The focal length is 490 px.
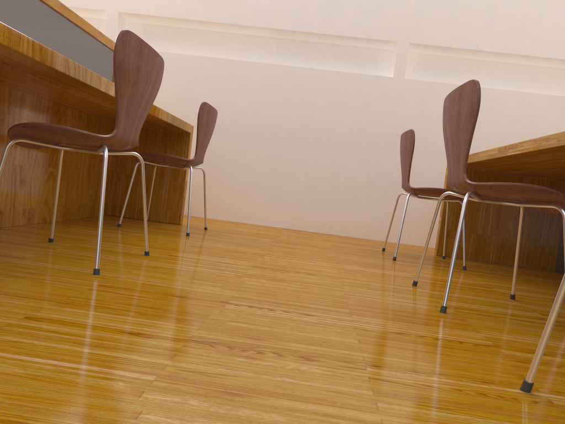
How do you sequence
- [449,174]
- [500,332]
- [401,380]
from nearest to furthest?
[401,380] < [500,332] < [449,174]

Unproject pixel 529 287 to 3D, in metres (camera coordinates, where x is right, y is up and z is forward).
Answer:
(1.09, -0.34, 2.16)

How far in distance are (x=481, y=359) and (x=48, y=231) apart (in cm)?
175

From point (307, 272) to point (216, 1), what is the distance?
8.64ft

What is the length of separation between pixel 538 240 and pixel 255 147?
6.61ft

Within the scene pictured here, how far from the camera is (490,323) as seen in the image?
4.46ft

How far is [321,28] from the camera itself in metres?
3.62

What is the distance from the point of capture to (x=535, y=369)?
850 millimetres

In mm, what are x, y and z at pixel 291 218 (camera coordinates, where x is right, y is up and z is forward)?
(69, -52, 3690)

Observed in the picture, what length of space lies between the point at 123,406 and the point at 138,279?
29.8 inches

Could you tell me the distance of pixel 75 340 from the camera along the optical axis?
84cm

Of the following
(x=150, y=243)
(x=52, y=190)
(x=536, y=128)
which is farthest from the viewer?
(x=536, y=128)

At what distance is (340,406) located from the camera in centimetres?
71

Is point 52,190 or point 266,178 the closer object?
point 52,190

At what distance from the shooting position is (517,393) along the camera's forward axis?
33.3 inches

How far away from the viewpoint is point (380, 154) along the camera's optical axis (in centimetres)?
363

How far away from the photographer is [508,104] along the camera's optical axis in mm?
3550

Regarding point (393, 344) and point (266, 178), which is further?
point (266, 178)

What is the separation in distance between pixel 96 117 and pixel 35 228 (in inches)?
33.5

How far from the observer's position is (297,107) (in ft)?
12.0

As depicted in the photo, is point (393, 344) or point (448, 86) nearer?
point (393, 344)

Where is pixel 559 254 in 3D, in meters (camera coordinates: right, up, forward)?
(1.69, -0.26, 2.98)

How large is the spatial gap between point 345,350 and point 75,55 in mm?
2171
